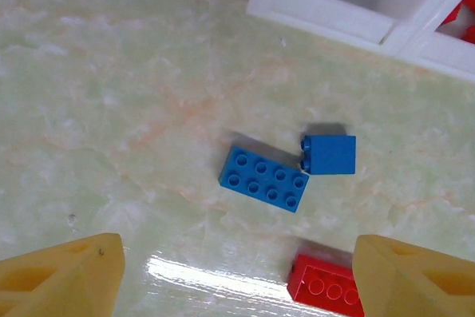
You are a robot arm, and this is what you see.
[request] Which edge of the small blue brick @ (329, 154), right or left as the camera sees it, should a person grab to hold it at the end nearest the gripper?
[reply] Left.
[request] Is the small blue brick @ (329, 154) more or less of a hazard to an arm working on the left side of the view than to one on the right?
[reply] Less.
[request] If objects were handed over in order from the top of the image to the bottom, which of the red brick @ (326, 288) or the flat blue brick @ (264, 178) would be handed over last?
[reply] The red brick.
